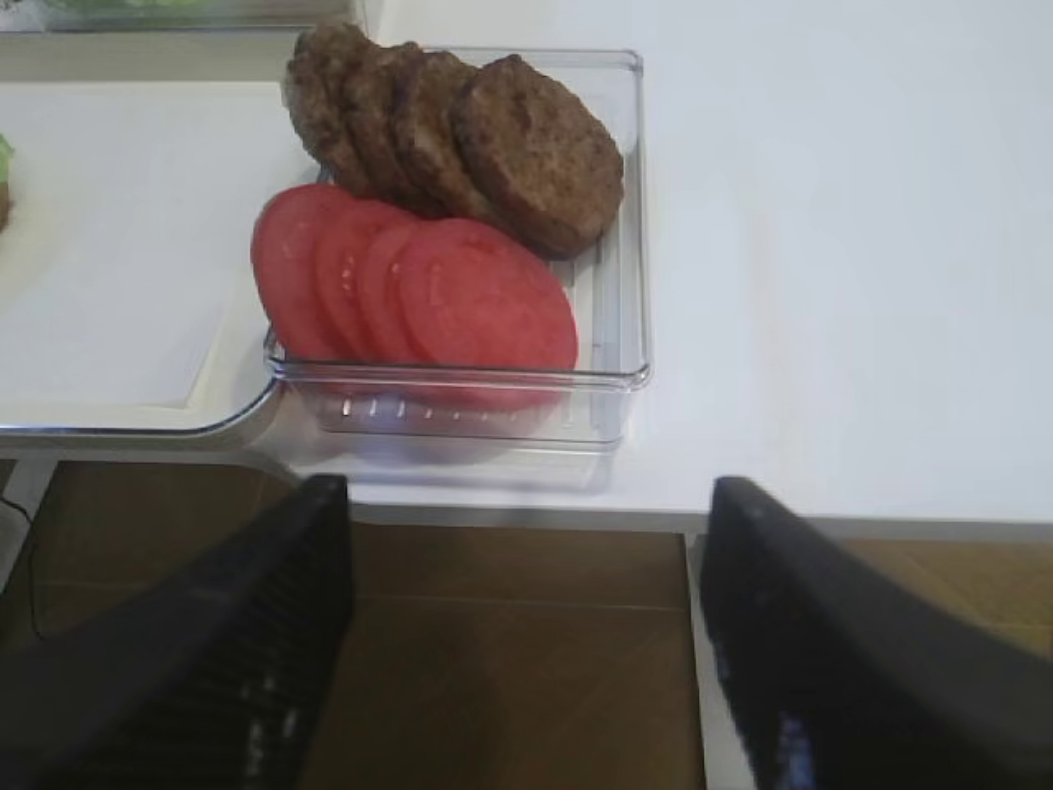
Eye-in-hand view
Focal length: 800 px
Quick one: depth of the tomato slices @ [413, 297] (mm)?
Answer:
approximately 287 mm
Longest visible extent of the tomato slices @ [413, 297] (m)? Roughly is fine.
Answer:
approximately 0.12 m
